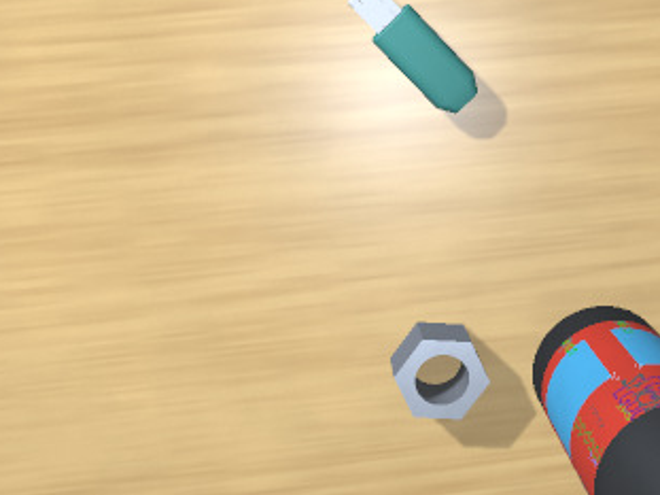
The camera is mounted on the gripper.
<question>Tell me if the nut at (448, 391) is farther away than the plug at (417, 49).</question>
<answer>yep</answer>
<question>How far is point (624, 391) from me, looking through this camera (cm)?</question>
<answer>26.8</answer>
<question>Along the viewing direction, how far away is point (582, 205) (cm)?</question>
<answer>31.4</answer>
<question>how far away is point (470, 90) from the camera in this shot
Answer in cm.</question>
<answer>28.8</answer>
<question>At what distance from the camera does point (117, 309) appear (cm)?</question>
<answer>32.4</answer>
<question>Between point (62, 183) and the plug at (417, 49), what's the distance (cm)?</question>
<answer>13.6</answer>
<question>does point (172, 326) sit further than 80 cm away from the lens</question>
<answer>nope</answer>
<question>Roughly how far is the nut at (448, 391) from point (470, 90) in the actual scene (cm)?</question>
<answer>11.9</answer>
